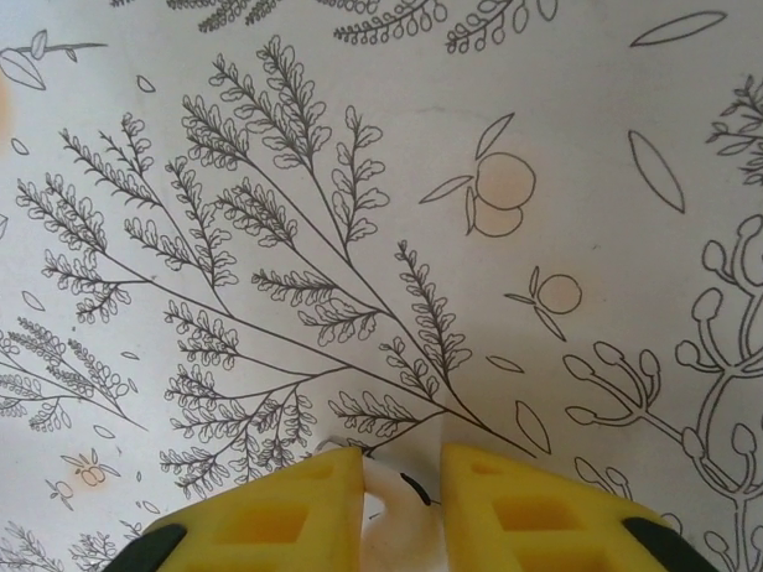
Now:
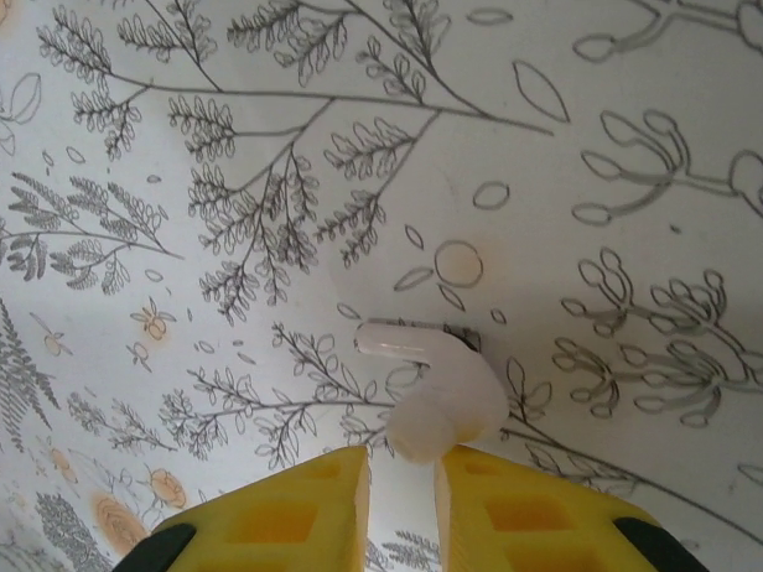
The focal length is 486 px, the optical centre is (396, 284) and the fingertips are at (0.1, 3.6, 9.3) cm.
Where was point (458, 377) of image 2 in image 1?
out of view
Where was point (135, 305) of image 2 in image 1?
[70, 449]
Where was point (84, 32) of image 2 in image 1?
[81, 208]
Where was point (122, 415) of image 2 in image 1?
[17, 538]
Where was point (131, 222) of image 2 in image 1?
[90, 380]
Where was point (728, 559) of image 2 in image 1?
out of view
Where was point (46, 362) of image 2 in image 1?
out of view
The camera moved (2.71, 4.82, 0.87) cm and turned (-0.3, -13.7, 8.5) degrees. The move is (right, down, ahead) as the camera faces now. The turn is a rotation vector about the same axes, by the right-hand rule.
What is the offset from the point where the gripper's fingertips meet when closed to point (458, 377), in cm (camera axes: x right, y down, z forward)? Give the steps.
In image 1: out of view, so can't triangulate
Estimated depth ≈ 9.1 cm
Right of the camera = (x − centre x) × depth / focal length = (458 − 396) × 9.1 / 486 = 1.2 cm
Down from the camera = (y − centre y) × depth / focal length = (377 − 284) × 9.1 / 486 = 1.7 cm
From the fingertips = (right, down, depth) − fingertips = (1.2, 1.7, 9.1) − (0.1, 3.6, 9.3) = (1.1, -1.9, -0.2) cm
Between the fingers? maybe
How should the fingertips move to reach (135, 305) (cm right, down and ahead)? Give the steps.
In image 1: (70, 449)
Lens distortion: small
Corrected for the turn = (70, 449) rotated by (0.3, 13.7, -8.5) degrees = (241, 461)
Parallax in y = 461 − 305 = 156 px
Pixels from centre = 461 − 284 = 177 px
Depth = (focal length × move down − pixels from centre × move ahead) / parallax = (486 × 4.82 − 177 × 0.87) / 156 = (2342.52 − 153.99) / 156 = 2188.53 / 156 = 14.0 cm
Right of the camera = (x − centre x) × depth / focal length = (135 − 396) × 14.0 / 486 = -7.5 cm
Down from the camera = (y − centre y) × depth / focal length = (305 − 284) × 14.0 / 486 = 0.6 cm
From the fingertips = (right, down, depth) − fingertips = (-7.5, 0.6, 14.0) − (0.1, 3.6, 9.3) = (-7.6, -3.0, 4.7) cm
Between the fingers? no
